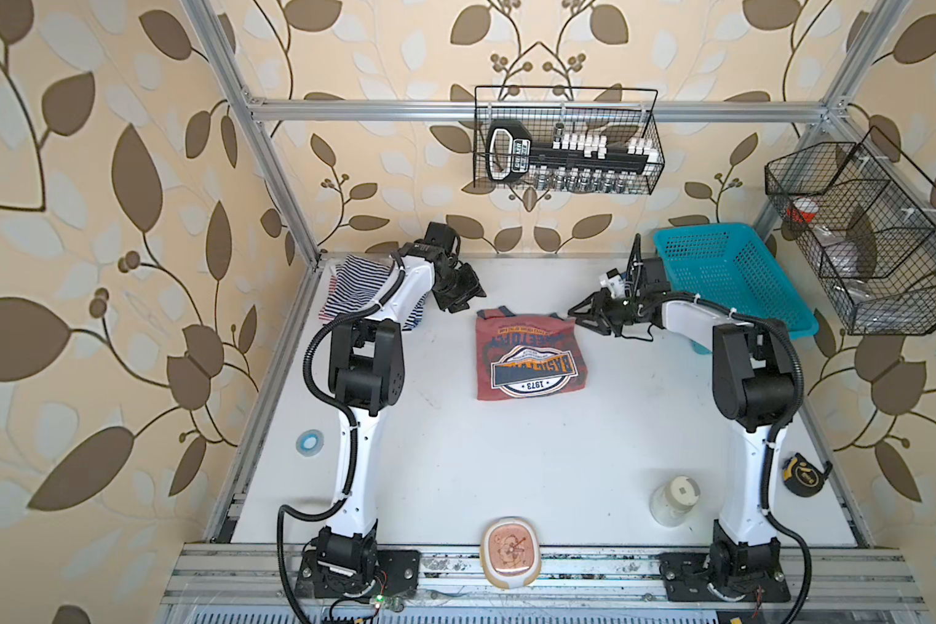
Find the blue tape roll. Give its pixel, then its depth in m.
(311, 442), 0.903 m
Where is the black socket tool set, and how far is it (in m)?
(572, 162), 0.845 m
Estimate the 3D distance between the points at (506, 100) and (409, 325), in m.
0.527
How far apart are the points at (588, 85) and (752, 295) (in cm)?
65.1
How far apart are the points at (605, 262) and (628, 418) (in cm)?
45.8
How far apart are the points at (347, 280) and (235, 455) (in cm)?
43.6
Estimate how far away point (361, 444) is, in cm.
64.0
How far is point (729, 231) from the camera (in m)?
1.174
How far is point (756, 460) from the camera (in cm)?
60.9
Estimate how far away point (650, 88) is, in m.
0.904
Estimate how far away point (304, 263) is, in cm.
125.5
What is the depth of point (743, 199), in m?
1.118
